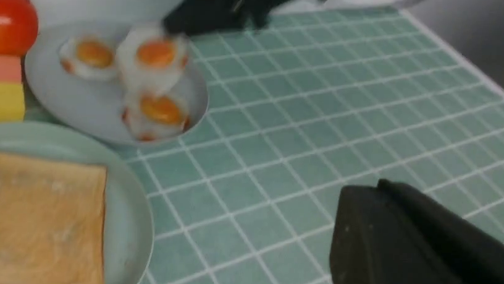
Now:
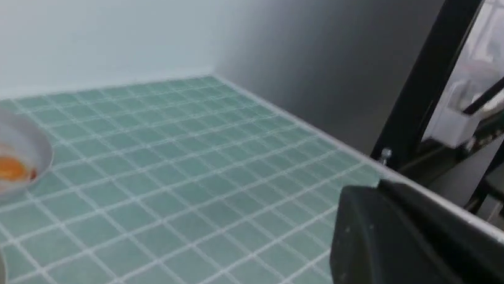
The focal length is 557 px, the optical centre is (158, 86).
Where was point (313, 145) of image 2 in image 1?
[496, 113]
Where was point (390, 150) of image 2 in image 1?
out of view
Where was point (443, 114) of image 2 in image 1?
out of view
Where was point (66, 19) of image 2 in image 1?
out of view
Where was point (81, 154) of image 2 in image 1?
[235, 98]
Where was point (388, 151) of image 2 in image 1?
out of view
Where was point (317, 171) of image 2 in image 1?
[494, 150]
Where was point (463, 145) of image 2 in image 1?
out of view
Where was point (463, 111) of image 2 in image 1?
out of view
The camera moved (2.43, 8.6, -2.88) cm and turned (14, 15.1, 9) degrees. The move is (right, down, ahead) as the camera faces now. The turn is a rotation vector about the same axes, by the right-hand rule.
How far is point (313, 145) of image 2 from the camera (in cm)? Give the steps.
In image 1: (496, 113)
Lens distortion: small
Corrected for the turn = (496, 113) rotated by (-14, -15.1, -9) degrees = (336, 204)
Parallax in y = 204 - 145 = 59 px
Pixels from centre = 204 - 86 = 118 px
Depth = (focal length × move down - pixels from centre × move ahead) / parallax = (557 × 8.6 - 118 × (-2.88)) / 59 = (4790.2 - (-339.84)) / 59 = 5130.04 / 59 = 86.9 cm
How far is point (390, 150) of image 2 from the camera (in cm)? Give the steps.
In image 1: out of view, so can't triangulate
Estimated depth ≈ 100.1 cm
